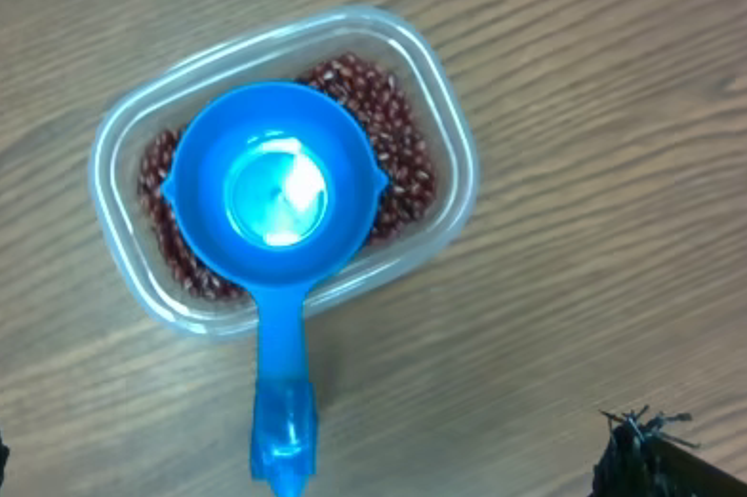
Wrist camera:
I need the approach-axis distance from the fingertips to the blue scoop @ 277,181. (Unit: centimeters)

20.6

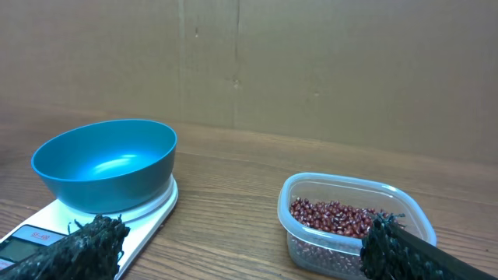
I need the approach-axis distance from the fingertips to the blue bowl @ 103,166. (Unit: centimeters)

25.7

